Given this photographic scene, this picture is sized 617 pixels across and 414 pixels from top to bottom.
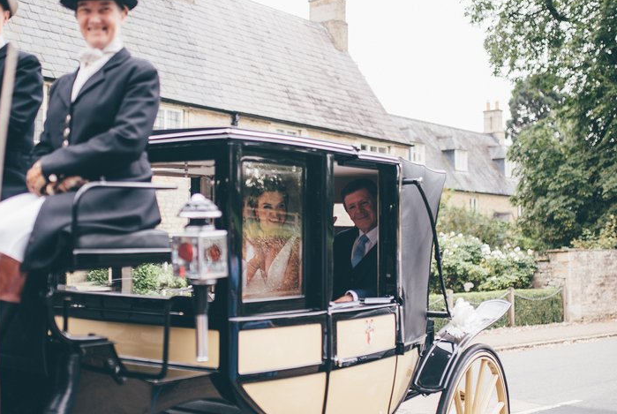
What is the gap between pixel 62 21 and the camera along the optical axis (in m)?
16.5

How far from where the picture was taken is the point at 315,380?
3387 millimetres

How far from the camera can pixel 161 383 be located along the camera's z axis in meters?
2.74

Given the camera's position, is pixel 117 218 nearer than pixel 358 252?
Yes

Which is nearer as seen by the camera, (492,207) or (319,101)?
(319,101)

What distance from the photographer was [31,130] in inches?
119

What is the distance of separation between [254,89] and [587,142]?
10.9m

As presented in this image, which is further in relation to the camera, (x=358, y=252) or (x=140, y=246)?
(x=358, y=252)

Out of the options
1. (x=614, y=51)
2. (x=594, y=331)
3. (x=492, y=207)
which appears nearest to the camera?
(x=594, y=331)

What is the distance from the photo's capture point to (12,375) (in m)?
2.75

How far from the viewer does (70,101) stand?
294 cm

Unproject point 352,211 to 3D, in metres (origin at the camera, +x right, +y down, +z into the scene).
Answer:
(0.27, 0.03, 4.65)

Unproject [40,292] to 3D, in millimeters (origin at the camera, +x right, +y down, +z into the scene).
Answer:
(-951, 303, 2569)

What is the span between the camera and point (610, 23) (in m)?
22.2

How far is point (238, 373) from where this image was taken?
302 centimetres

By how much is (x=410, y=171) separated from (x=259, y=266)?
1276 millimetres

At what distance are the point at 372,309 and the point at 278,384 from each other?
0.80 meters

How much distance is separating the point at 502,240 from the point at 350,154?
25802 mm

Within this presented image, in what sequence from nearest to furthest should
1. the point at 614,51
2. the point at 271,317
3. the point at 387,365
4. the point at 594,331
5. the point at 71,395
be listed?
the point at 71,395
the point at 271,317
the point at 387,365
the point at 594,331
the point at 614,51

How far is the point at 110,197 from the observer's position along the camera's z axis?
2.66 meters

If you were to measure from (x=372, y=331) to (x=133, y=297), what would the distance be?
1223 mm

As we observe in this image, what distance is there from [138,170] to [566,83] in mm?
23833

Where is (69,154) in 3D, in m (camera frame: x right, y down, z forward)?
(-0.87, -0.19, 2.65)
